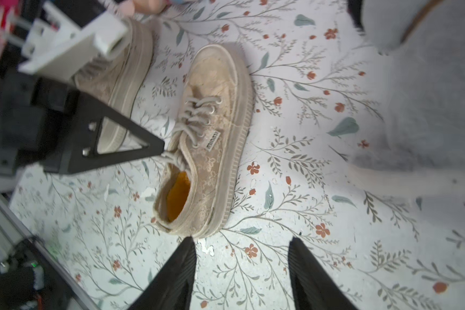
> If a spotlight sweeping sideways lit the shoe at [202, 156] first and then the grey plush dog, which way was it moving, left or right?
Right.
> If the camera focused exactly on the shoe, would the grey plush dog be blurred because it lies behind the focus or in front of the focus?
In front of the focus.
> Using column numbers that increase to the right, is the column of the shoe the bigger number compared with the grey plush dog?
No.
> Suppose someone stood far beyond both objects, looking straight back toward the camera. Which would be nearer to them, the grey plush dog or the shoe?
The shoe.
